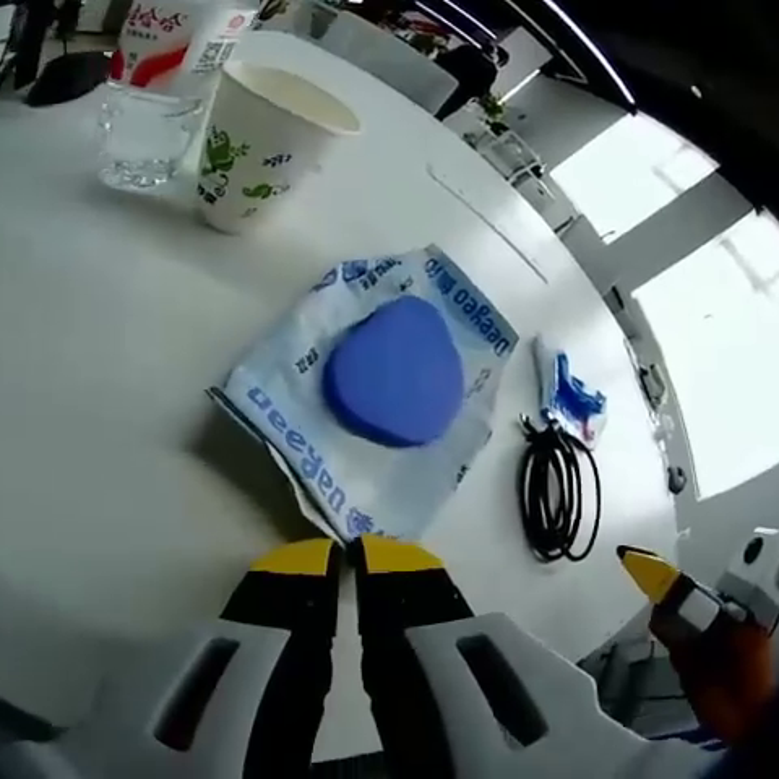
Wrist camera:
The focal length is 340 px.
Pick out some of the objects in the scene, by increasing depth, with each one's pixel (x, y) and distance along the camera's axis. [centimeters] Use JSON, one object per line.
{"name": "white paper cup", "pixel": [268, 129], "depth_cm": 10.6}
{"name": "small blue white packet", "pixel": [349, 486], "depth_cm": 13.8}
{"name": "coiled black cable", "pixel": [549, 487], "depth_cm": 24.6}

